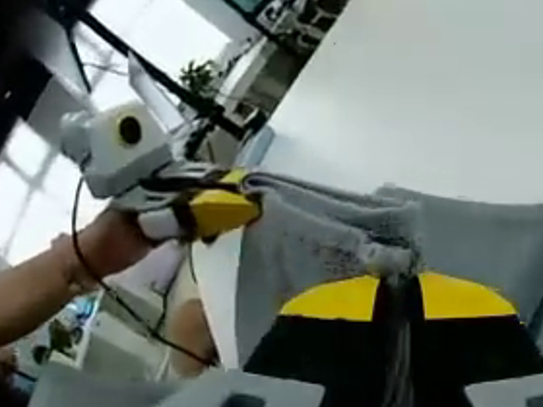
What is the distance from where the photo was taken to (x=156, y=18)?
4499 mm

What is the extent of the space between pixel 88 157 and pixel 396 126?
283 mm

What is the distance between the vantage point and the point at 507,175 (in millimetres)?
217

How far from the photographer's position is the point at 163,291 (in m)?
4.816

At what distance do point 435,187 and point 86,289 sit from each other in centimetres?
35.5

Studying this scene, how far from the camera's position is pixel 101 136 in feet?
1.012

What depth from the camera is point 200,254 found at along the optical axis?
0.797 meters

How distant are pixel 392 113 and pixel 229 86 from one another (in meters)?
2.348

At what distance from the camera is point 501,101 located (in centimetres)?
24.8

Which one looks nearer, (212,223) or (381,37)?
(212,223)

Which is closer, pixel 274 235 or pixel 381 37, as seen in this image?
pixel 274 235

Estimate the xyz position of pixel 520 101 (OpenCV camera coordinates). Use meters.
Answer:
(0.165, -0.063, 0.230)

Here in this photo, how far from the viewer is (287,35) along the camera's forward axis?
2300mm

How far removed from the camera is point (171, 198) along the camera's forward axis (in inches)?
11.72

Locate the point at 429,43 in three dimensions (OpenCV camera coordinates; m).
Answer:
(0.170, -0.173, 0.396)

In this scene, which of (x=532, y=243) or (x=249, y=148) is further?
(x=249, y=148)

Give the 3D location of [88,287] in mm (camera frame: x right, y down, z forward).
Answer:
(-195, 98, 397)

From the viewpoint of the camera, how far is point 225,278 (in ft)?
1.945

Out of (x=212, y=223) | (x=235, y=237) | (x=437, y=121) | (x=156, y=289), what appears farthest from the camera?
(x=156, y=289)

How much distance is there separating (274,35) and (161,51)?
9.848 ft

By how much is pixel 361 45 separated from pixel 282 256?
0.482 m

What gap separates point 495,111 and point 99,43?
5.060 meters

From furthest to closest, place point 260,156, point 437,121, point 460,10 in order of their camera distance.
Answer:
point 260,156 > point 460,10 > point 437,121
